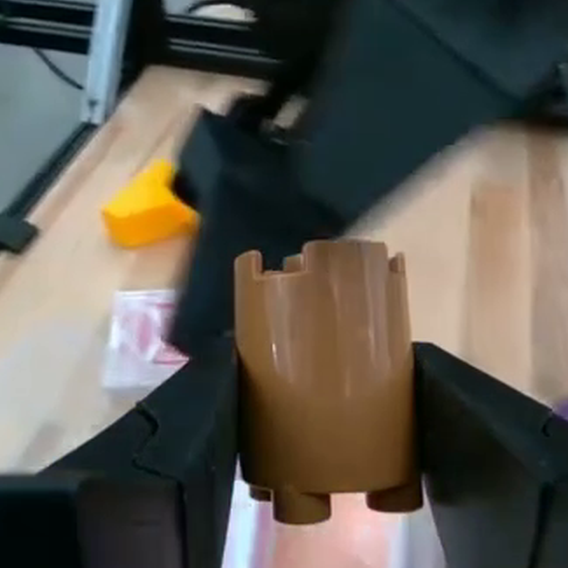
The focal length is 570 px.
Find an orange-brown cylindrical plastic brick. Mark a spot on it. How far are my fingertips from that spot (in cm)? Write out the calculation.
Where the fingertips would meet: pixel (327, 362), depth ≈ 10.9 cm
Orange-brown cylindrical plastic brick: pixel (320, 310), depth ≈ 9.1 cm
Forward = object depth - fingertip depth = 9.1 - 10.9 = -1.8 cm
Right of the fingertips ≈ -0.3 cm
Down from the fingertips ≈ -1.1 cm
Straight-line distance = √(forward² + right² + down²) = √((-1.8)² + (-0.3)² + (-1.1)²) = 2.1 cm
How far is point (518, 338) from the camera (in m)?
0.355
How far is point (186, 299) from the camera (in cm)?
12.7
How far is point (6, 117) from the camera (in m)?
1.957
